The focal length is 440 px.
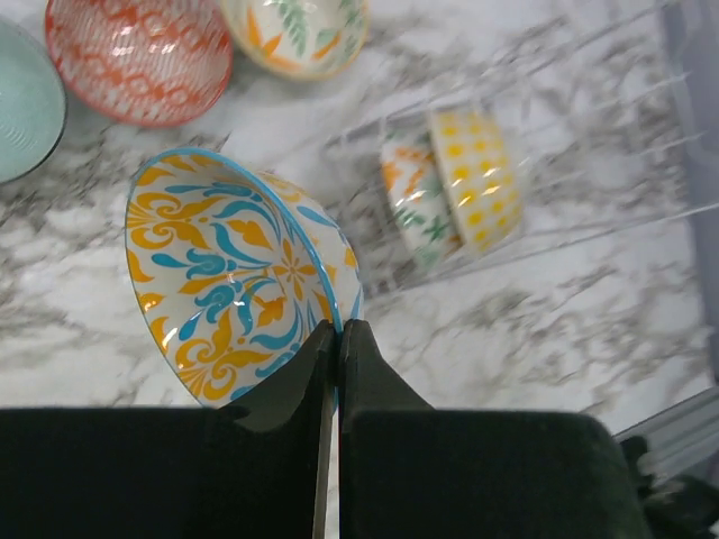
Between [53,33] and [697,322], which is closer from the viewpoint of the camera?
[53,33]

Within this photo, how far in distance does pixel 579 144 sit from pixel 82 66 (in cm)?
51.3

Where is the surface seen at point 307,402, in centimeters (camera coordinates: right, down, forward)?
(-1.0, 2.4, 8.1)

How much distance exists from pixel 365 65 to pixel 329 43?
0.047m

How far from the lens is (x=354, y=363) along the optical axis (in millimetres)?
103

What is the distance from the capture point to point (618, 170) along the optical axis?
1.825 feet

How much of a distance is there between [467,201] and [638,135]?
42.5 centimetres

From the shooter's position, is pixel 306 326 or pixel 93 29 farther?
pixel 93 29

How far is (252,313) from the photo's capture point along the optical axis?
8.32 inches

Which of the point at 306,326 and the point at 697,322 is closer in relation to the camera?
the point at 306,326

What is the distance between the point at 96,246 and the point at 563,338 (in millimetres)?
494

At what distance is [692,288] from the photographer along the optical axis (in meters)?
0.611

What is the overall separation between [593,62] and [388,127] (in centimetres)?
30.4

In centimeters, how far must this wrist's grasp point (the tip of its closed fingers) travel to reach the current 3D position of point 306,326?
5.1

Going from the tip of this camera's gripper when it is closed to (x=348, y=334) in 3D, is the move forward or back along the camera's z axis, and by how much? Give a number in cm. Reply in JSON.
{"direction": "back", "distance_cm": 2.3}

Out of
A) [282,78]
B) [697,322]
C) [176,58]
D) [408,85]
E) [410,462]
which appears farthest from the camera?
[697,322]

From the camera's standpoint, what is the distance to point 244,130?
386mm

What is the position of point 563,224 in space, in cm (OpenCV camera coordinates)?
(23.8, -6.1, 52.2)

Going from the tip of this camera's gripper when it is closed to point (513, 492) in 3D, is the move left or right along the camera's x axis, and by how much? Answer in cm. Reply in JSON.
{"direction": "right", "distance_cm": 1.8}

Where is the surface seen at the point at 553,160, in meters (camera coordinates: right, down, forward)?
(0.224, -0.136, 0.516)

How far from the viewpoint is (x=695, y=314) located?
2.014 feet

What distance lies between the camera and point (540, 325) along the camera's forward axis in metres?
0.511

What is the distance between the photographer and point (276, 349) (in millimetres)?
203

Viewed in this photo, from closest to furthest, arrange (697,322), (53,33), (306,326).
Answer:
(306,326)
(53,33)
(697,322)

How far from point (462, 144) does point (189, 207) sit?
182mm

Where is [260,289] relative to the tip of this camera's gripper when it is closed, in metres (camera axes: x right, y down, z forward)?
(-0.043, -0.012, 0.063)

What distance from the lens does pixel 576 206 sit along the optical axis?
0.531 m
